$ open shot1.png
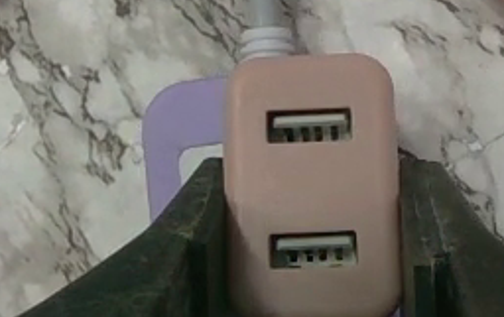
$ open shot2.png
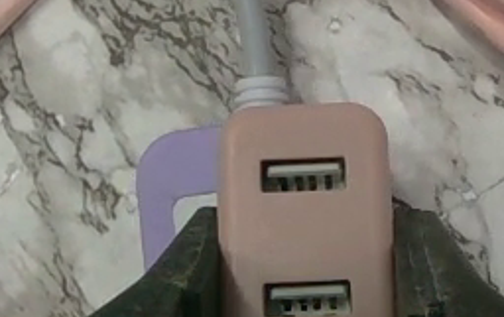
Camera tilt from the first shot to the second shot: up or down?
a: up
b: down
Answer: a
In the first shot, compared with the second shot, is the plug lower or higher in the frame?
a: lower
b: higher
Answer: b
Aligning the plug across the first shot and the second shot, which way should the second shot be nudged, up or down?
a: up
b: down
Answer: a
